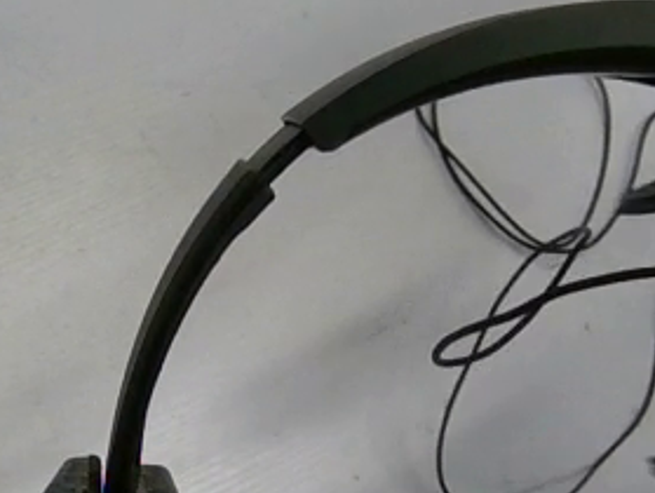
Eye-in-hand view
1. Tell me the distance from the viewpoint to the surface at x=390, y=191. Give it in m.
0.487 m
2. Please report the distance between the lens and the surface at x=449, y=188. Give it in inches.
19.9 in
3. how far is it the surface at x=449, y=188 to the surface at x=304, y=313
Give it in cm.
10.7 cm
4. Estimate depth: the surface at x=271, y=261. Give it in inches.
17.7 in
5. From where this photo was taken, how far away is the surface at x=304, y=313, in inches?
17.9 in
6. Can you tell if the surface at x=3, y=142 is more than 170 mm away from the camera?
Yes
